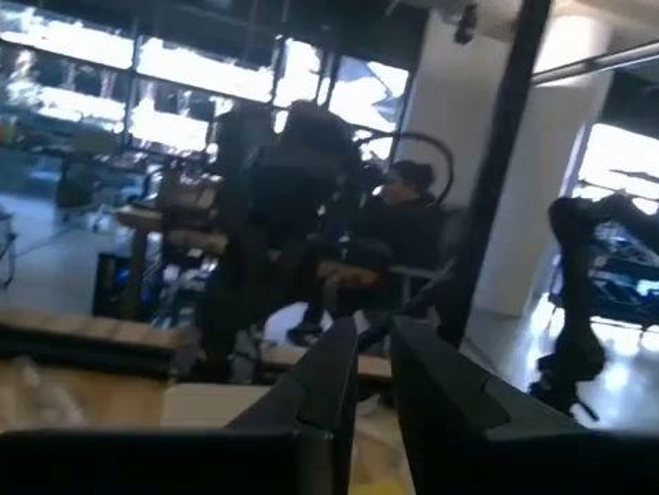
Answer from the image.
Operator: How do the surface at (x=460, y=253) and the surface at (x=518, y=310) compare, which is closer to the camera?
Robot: the surface at (x=460, y=253)
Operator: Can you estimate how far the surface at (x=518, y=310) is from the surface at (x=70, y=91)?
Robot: 4.87 metres
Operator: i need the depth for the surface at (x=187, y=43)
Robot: 4.23 metres
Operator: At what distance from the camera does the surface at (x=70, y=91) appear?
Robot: 4.18 metres
